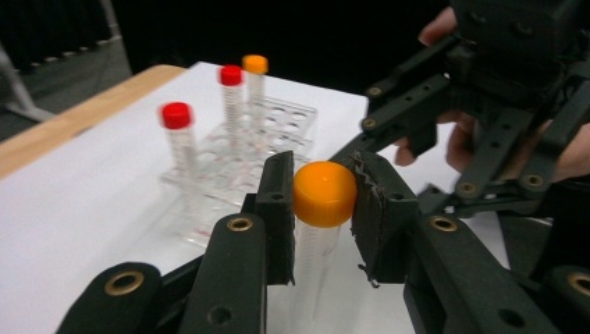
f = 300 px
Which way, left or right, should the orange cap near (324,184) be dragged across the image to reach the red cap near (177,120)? Left.
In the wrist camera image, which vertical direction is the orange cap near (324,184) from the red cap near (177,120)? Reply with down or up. Down.
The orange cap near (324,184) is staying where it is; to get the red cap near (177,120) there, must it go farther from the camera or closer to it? Closer.
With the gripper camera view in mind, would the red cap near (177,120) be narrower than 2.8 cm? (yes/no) Yes.
